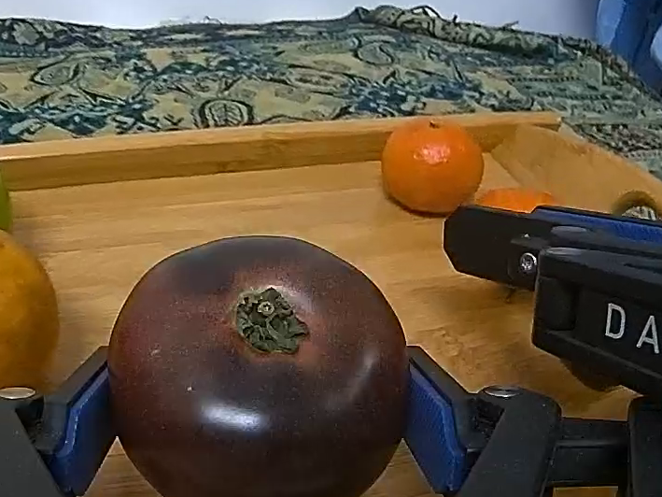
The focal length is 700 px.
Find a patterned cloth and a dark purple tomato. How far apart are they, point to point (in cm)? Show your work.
Patterned cloth: pixel (134, 71), depth ≈ 43.8 cm
Dark purple tomato: pixel (254, 358), depth ≈ 12.0 cm
Difference in the image plane ≈ 13.3 cm
Depth difference = 43.8 - 12.0 = 31.8 cm
Distance = √(difference in the image plane² + depth difference²) = √(13.3² + 31.8²) = 34.5 cm
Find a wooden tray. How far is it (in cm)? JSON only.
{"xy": [98, 205], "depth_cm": 27.5}
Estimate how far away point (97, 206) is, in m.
0.275
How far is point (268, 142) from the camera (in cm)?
30.1
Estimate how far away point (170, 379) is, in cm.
11.9
